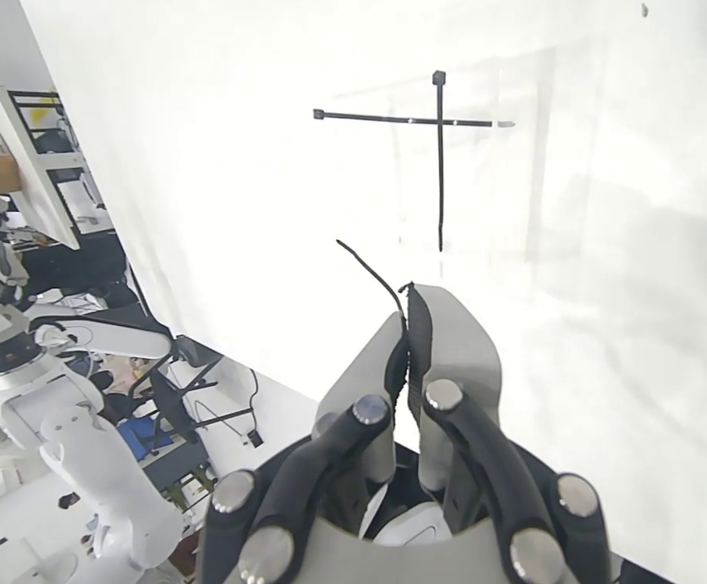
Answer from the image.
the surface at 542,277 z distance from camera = 17.5 cm
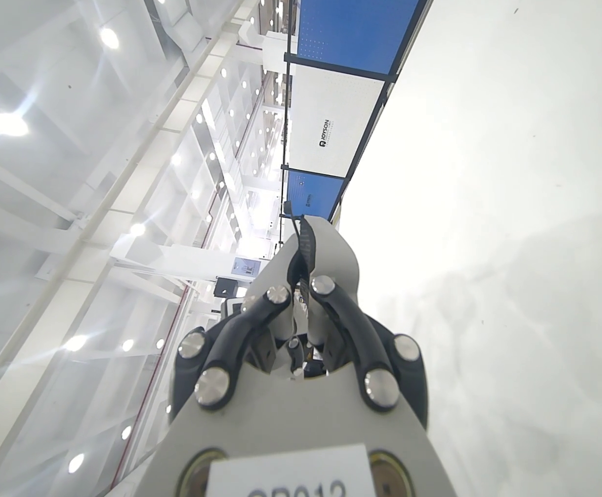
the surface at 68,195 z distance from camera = 311.7 cm
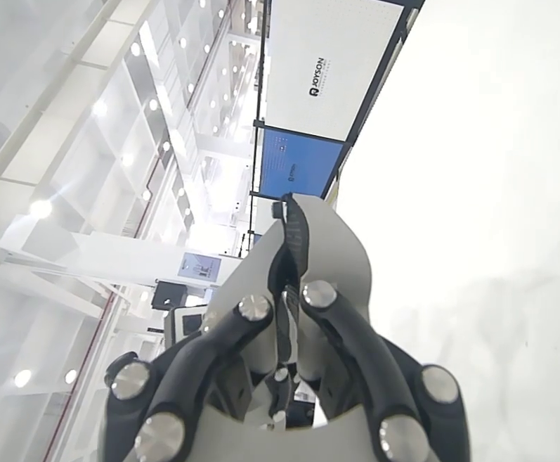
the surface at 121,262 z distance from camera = 434.3 cm
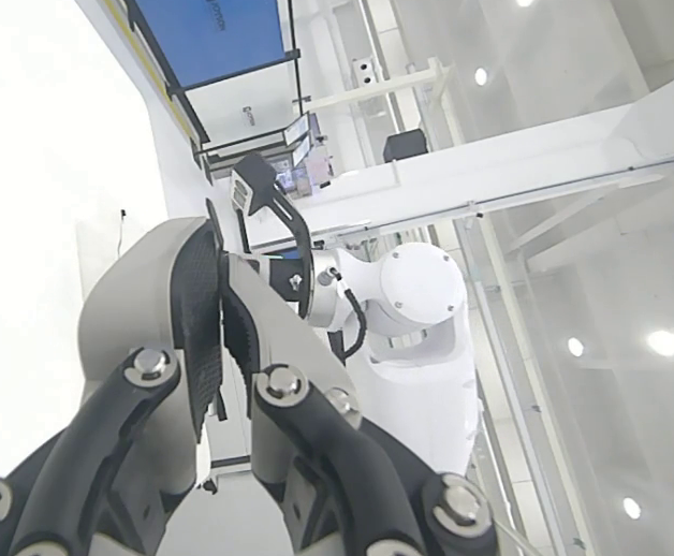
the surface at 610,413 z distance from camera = 417.9 cm
